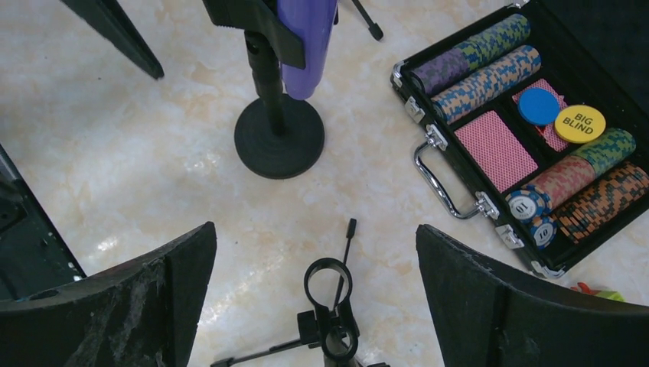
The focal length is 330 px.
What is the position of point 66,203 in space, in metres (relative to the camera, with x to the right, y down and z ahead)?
(-0.301, 0.021, 0.380)

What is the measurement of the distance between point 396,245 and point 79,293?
34.3 cm

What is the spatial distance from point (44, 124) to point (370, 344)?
18.48 inches

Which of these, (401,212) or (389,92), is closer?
(401,212)

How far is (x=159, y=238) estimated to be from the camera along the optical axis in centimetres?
37.5

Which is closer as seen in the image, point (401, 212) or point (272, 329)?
point (272, 329)

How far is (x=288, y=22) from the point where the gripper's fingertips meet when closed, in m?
0.113

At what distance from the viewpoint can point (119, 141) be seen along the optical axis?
0.403m

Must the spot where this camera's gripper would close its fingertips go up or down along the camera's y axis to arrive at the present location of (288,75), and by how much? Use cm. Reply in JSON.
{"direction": "up", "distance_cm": 9.7}

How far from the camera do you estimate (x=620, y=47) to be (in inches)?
15.39

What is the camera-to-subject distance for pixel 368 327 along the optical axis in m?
0.359

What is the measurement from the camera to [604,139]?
1.255 feet

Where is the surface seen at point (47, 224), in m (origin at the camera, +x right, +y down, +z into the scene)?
(-0.316, 0.044, 0.372)

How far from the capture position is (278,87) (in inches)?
11.40

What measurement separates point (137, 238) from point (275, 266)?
0.161 m

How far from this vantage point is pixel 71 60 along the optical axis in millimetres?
428

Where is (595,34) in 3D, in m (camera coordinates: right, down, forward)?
(0.333, -0.186, 0.403)

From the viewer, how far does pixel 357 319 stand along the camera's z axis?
0.361 m

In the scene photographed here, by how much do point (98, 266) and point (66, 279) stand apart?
3.3 centimetres

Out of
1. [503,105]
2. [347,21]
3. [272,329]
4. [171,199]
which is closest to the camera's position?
[272,329]

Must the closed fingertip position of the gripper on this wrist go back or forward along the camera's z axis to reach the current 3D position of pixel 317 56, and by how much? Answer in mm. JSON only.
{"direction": "forward", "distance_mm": 56}

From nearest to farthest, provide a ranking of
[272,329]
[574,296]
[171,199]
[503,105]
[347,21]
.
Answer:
[574,296], [272,329], [171,199], [503,105], [347,21]

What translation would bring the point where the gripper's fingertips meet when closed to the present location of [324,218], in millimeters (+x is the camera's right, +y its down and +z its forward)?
(4, 18, 240)

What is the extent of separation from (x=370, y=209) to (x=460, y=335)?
0.292 m

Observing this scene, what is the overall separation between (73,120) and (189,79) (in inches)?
5.87

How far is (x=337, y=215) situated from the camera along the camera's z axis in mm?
390

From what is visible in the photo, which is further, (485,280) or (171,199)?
(171,199)
